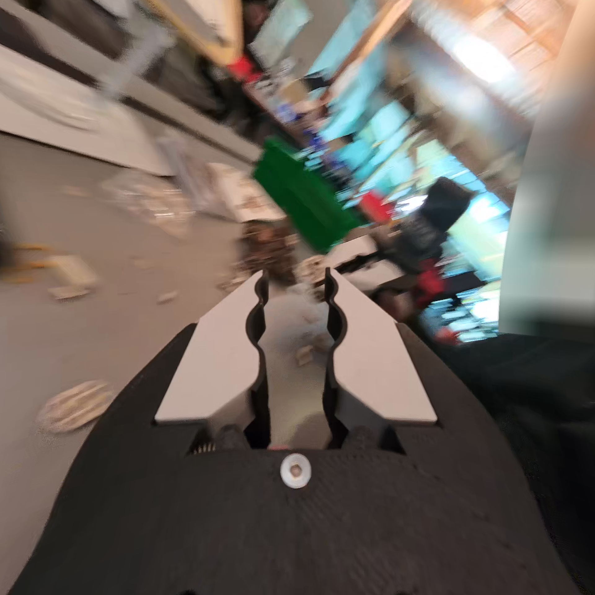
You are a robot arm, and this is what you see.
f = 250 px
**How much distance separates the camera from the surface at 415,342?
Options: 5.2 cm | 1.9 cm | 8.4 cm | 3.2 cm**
8.4 cm

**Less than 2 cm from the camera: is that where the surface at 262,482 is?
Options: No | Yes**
No

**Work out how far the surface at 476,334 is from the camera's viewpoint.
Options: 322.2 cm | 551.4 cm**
322.2 cm

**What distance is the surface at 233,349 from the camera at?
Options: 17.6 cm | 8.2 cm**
8.2 cm

